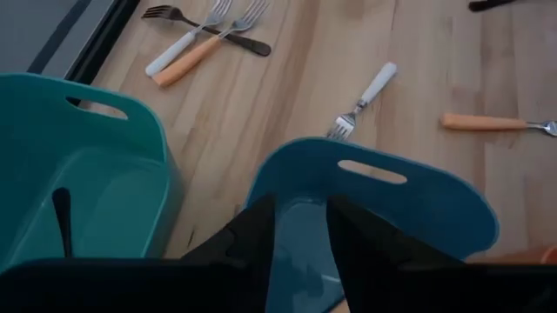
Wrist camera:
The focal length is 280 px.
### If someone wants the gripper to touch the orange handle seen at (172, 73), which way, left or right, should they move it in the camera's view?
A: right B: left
B

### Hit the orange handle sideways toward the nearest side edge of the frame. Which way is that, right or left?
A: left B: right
A

